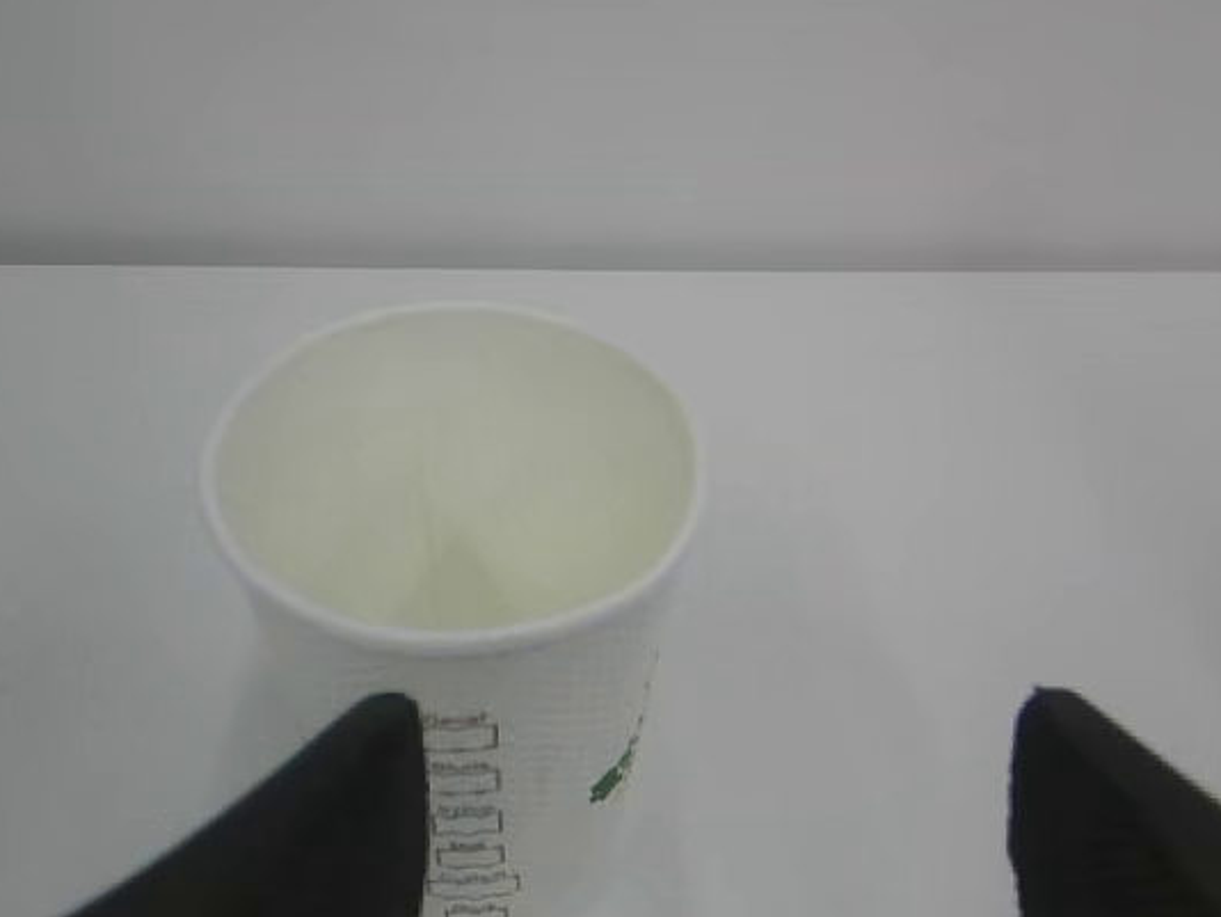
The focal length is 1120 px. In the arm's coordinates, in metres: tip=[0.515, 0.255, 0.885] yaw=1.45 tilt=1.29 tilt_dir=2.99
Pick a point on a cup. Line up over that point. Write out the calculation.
Cup: pixel (460, 607)
Where the gripper would land: below the picture
Error right in the picture ~ -0.048 m
Error up in the picture ~ 0.112 m
Picture right, in the arm's axes = (cos(yaw), sin(yaw)) = (cos(1.45), sin(1.45)) = (0.121, 0.993)
Picture up, in the arm's axes = (-sin(yaw), cos(yaw)) = (-0.993, 0.121)
Move = error right * picture right + error up * picture up = -0.048 * (0.121, 0.993) + 0.112 * (-0.993, 0.121) = (-0.117, -0.034) m
Target = tip + move = (0.515, 0.255) + (-0.117, -0.034) = (0.398, 0.221) m
Distance to move = sqrt((-0.117)**2 + (-0.034)**2) = 0.122 m
Lined up to begin with (within 0.02 m)? 0.122 >= 0.02, so no
